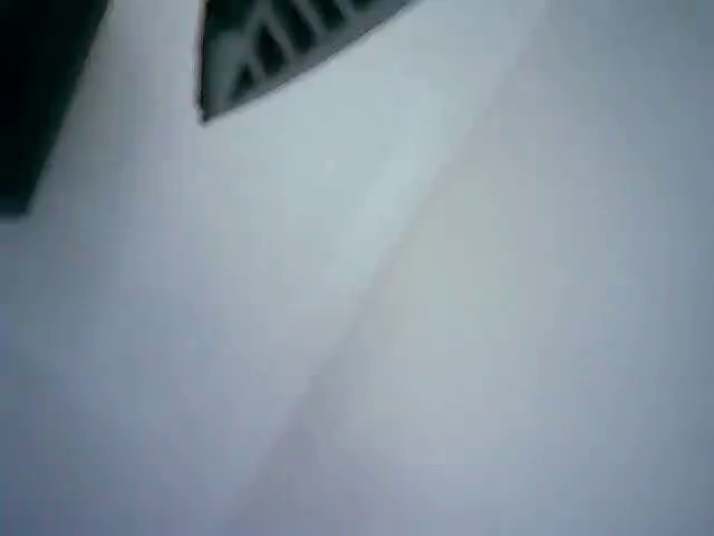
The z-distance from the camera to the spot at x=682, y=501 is 16.9 cm.
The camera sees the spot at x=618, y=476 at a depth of 17.2 cm.
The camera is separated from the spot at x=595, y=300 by 17.0 cm.
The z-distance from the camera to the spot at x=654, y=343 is 16.7 cm.
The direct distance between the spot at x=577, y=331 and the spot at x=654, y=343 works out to 2.4 cm.
